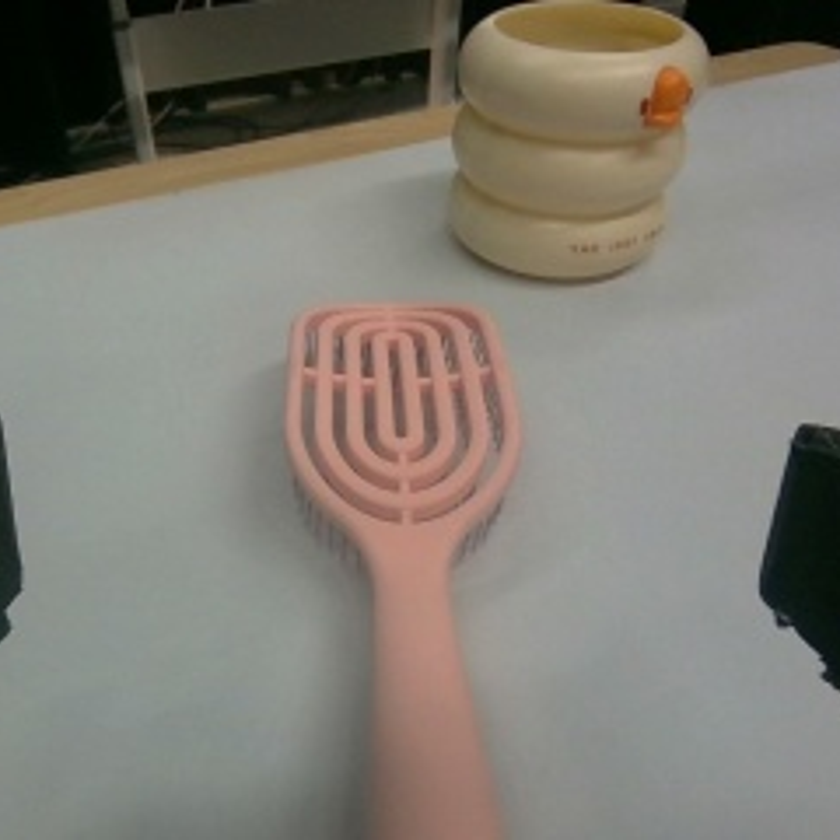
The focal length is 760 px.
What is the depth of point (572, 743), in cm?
19.4
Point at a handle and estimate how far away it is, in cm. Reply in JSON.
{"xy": [435, 803], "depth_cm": 15.6}
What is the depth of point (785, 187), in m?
0.417
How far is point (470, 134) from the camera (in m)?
0.336
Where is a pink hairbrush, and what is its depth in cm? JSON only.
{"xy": [404, 418], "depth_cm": 24.5}
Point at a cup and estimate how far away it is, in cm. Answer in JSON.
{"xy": [582, 71], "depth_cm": 29.2}
